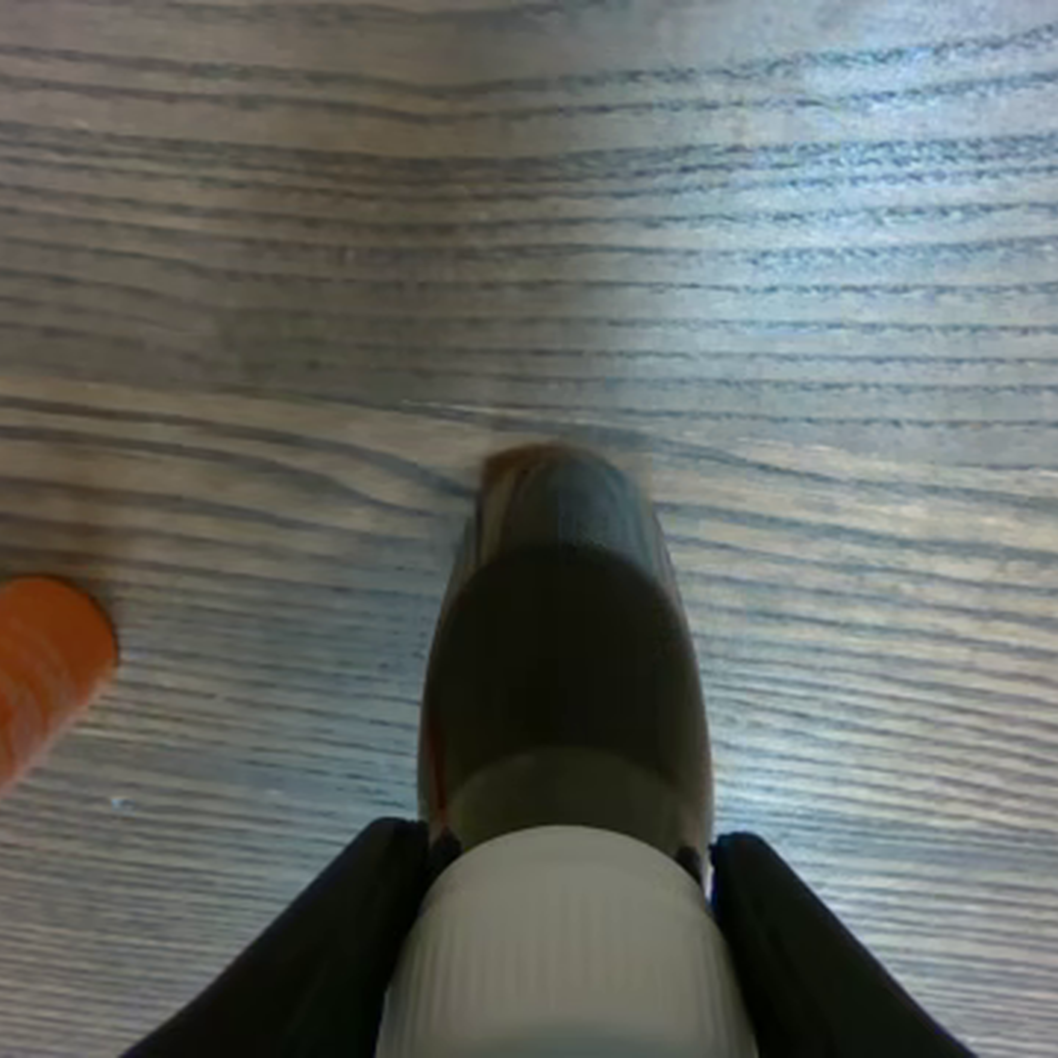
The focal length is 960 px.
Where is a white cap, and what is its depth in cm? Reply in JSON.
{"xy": [562, 953], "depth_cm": 6.9}
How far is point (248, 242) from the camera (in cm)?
15.4
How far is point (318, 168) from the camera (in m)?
0.150
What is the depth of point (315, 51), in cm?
14.4
